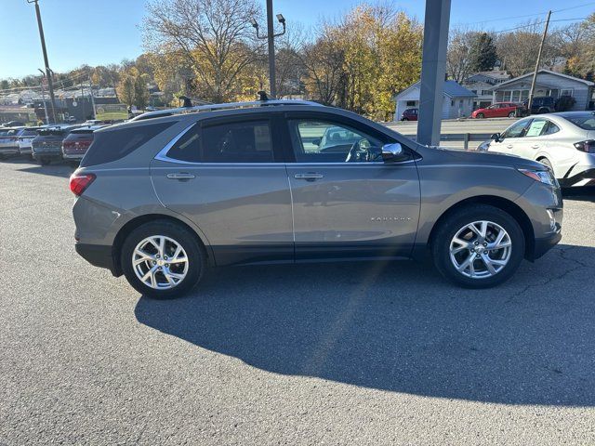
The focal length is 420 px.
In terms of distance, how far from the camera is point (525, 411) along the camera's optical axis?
245cm

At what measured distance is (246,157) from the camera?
155 inches

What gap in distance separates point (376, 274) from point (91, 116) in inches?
2370

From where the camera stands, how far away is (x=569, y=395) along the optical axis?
2.56m

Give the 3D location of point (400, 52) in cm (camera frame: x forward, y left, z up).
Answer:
(4853, -1193, 1980)

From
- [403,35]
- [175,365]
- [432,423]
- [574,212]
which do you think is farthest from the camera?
[403,35]

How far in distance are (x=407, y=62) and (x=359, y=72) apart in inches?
536

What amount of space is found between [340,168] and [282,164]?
0.54 meters

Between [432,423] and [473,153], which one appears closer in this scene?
[432,423]

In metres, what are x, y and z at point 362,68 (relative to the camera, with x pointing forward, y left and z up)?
(39.62, -6.12, 14.67)

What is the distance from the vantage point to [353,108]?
39344 millimetres

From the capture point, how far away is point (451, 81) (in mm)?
58000

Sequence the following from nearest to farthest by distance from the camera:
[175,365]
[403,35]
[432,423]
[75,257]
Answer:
1. [432,423]
2. [175,365]
3. [75,257]
4. [403,35]

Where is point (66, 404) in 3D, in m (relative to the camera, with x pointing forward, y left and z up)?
(2.64, 1.46, -1.15)

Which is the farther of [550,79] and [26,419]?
[550,79]

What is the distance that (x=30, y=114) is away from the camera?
219ft

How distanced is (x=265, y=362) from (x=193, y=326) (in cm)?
87

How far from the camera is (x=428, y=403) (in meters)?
2.55

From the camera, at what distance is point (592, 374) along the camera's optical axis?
273 cm

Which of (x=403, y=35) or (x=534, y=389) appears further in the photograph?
(x=403, y=35)

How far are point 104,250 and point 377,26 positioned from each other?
164 ft

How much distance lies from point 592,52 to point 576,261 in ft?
235

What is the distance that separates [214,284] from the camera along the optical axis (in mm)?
4426
